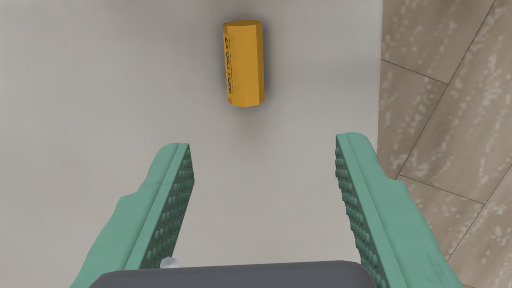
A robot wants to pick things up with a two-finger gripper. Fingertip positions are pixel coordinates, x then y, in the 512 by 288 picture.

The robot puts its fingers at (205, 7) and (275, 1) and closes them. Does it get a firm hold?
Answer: No

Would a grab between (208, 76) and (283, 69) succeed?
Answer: Yes

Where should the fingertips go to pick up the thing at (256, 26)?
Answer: [[211, 61], [278, 60]]

